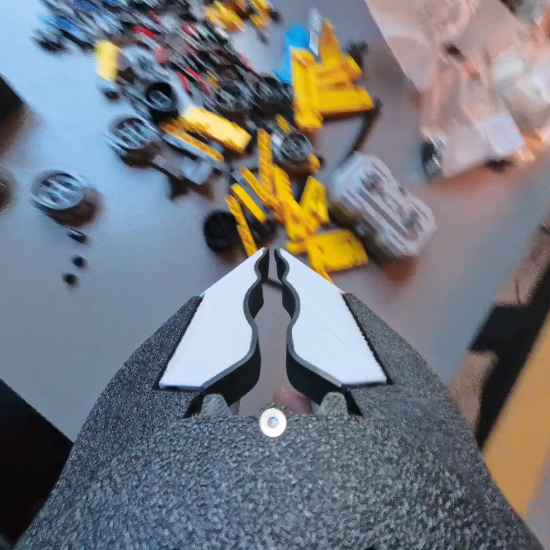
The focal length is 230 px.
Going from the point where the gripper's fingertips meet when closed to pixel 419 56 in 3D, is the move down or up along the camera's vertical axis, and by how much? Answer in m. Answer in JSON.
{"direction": "up", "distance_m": 0.230}

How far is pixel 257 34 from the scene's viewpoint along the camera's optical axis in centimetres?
25.2

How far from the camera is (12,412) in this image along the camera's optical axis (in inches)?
9.18

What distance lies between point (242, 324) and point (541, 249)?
1.311 ft

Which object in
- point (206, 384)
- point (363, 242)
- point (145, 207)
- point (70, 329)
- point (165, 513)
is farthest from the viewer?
point (363, 242)

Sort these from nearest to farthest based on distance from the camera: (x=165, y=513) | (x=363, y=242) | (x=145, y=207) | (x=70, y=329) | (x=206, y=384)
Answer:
(x=165, y=513) → (x=206, y=384) → (x=70, y=329) → (x=145, y=207) → (x=363, y=242)

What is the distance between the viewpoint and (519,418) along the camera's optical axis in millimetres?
165

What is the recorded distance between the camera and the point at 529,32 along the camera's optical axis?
245mm

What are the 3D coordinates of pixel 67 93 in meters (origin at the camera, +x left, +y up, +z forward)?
(0.179, 0.157, 0.199)

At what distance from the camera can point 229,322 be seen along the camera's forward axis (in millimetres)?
83

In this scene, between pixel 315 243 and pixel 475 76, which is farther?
pixel 475 76

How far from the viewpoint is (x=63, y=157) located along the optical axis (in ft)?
0.621

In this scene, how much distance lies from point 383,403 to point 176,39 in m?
0.336

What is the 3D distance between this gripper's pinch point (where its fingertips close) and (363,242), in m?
0.119

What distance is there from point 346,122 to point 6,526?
2.184ft

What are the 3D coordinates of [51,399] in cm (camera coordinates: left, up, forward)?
(15.5, -8.6, 16.0)

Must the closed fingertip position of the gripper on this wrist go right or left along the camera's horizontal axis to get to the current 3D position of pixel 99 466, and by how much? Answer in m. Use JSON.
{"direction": "left", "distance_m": 0.036}

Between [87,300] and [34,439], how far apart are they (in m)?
0.220

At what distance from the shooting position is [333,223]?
0.231 meters

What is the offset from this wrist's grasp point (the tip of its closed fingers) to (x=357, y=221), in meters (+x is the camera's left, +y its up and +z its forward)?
(-0.076, 0.035, 0.060)

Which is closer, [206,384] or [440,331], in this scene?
[206,384]

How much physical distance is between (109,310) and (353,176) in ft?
0.754

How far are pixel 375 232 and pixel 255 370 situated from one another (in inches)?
7.10

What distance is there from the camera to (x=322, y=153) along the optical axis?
0.243 m

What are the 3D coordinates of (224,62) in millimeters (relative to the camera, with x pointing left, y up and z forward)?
(50, 209, 227)

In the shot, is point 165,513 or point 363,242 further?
point 363,242

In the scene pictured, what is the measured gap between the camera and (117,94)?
8.16 inches
